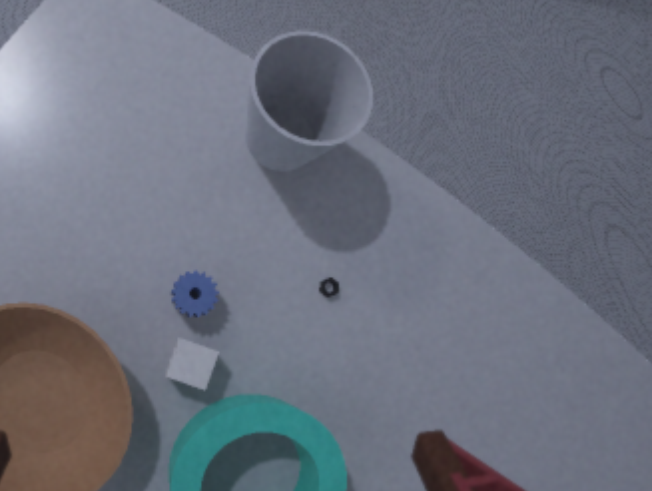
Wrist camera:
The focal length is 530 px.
Comparing how far the cube near (192, 364) and the cup near (304, 98) are from the camera, the nearer is the cube.
The estimated depth of the surface at (40, 468) from the camera is 11.7 inches.
From the bowl near (34, 400) to the gear near (202, 288) it is 5.5 inches.
As the crow flies, the cup near (304, 98) to the nut near (333, 284) is 5.5 inches.
From the lens, the nut near (333, 284) is about 15.3 inches away.
The surface at (487, 454) has a depth from the camera of 16.3 inches.
The direct distance between the surface at (40, 468) and the cube near (192, 364) works out to 5.1 inches.
